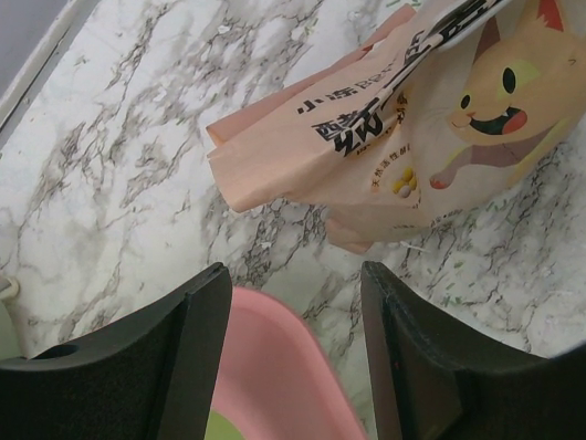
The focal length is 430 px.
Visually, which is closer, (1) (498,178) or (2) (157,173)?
(1) (498,178)

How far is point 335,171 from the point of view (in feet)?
0.661

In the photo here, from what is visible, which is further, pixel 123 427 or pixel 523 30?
pixel 523 30

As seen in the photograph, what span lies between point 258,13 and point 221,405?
333mm

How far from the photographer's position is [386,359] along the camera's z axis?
0.100m

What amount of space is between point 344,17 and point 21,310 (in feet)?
1.372

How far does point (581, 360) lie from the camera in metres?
0.033

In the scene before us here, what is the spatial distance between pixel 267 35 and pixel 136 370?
36.8cm

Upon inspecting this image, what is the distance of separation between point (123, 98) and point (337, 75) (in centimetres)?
26.9

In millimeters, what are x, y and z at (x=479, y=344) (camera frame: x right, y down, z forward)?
(34, 22, 76)

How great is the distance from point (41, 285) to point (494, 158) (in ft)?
1.399

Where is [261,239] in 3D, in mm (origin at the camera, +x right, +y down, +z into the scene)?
(-26, 16, 371)

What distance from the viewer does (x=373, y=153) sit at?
0.664ft

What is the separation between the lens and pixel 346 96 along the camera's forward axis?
8.65 inches

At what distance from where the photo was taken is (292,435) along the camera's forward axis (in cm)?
21.7

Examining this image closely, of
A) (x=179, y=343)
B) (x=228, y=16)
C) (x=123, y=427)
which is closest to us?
(x=123, y=427)

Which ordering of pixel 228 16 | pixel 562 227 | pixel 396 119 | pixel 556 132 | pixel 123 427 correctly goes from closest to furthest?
pixel 123 427, pixel 396 119, pixel 556 132, pixel 562 227, pixel 228 16

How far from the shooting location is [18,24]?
0.453 m

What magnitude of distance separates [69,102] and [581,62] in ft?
1.472

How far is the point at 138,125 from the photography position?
42.2 cm

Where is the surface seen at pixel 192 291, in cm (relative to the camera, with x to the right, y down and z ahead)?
(-2.6, 1.8, 11.3)

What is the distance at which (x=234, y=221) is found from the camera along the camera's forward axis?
381 millimetres

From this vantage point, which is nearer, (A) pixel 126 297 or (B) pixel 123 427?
(B) pixel 123 427
